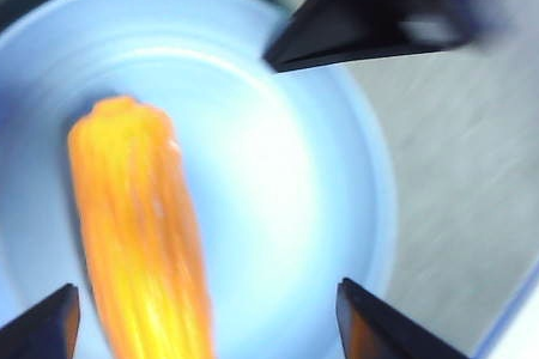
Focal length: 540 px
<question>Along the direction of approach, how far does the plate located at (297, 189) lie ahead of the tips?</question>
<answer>18.6 cm</answer>
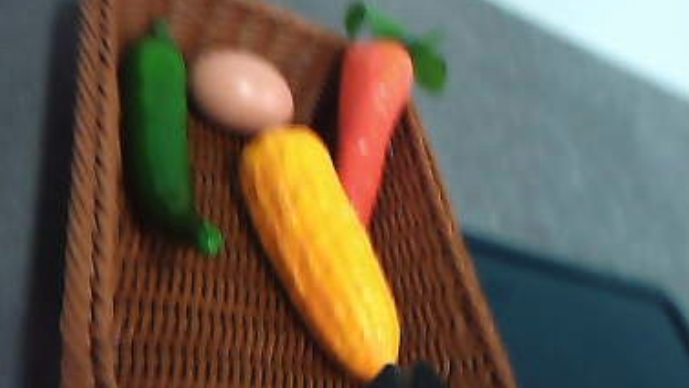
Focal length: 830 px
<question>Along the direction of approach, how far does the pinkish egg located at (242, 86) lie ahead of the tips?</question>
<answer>32.3 cm</answer>
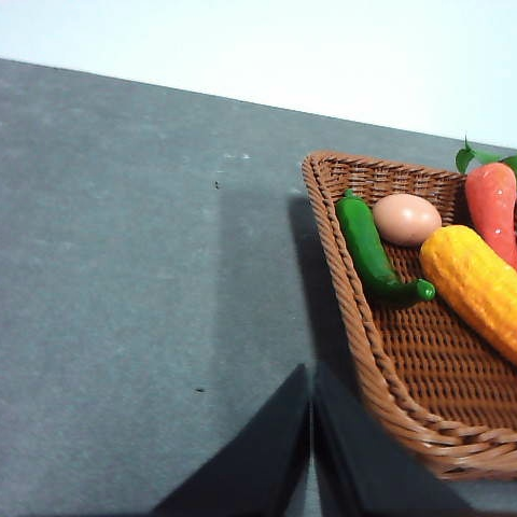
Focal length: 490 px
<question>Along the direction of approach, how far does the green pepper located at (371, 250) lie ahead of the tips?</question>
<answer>22.5 cm</answer>
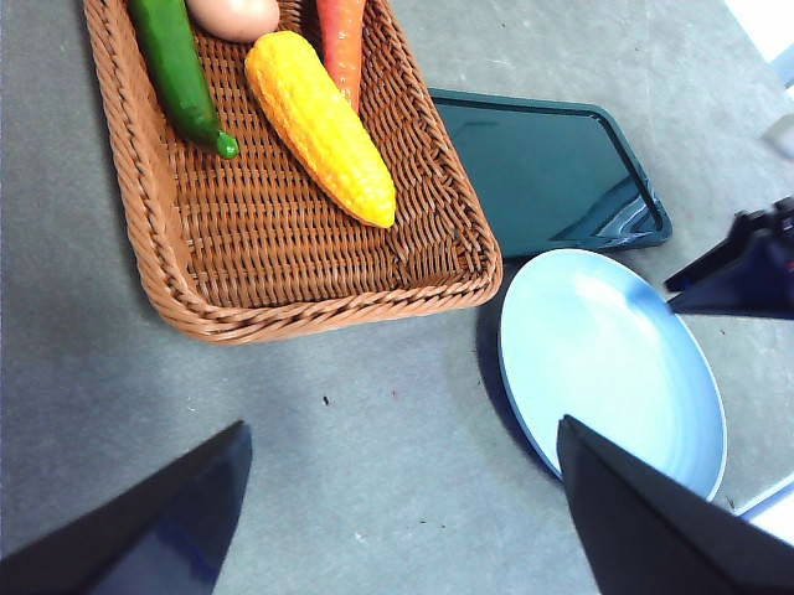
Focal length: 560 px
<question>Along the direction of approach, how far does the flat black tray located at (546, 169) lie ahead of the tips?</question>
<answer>40.9 cm</answer>
